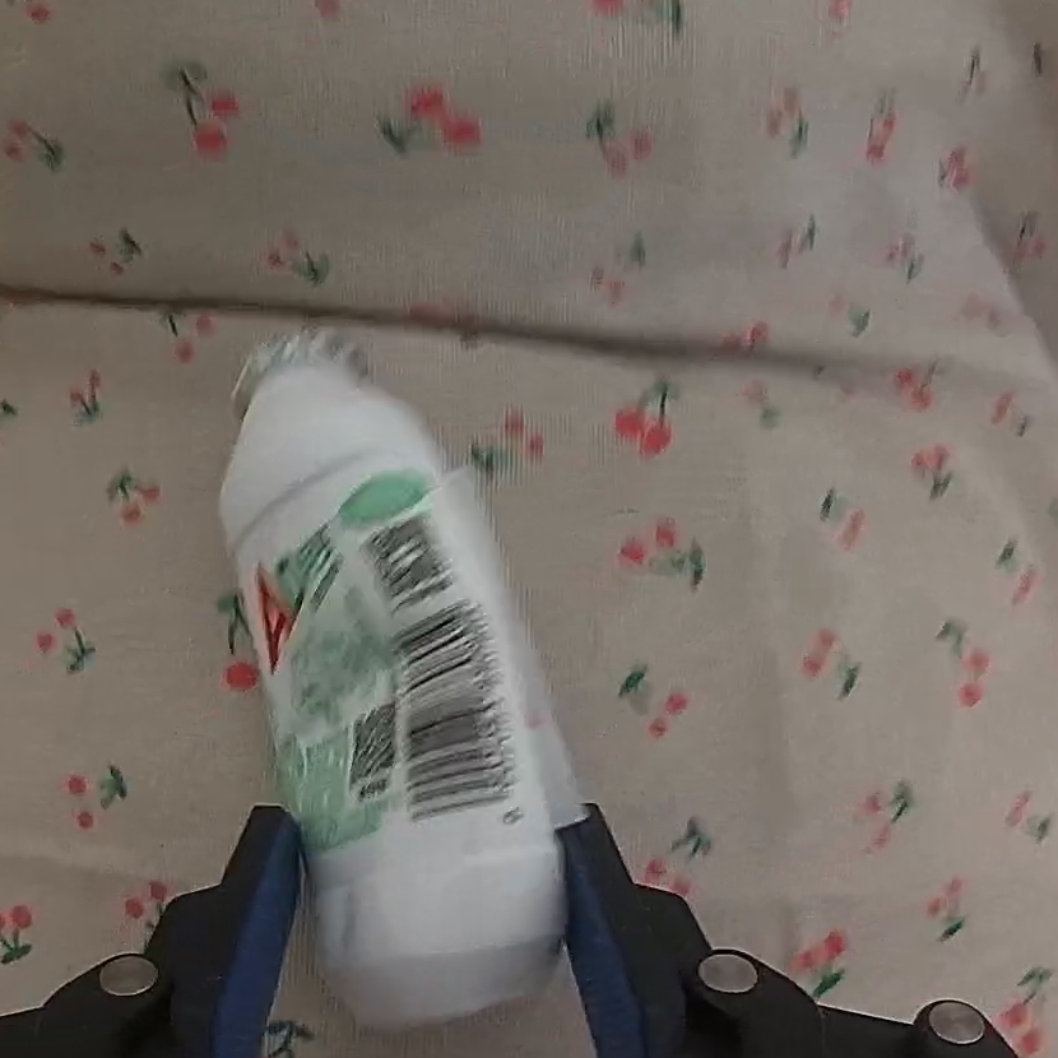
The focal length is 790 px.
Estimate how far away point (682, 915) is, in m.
0.086
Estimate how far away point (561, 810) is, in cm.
10.7
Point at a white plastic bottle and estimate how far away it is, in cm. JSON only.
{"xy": [397, 674], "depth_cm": 11.0}
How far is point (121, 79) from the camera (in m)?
0.111
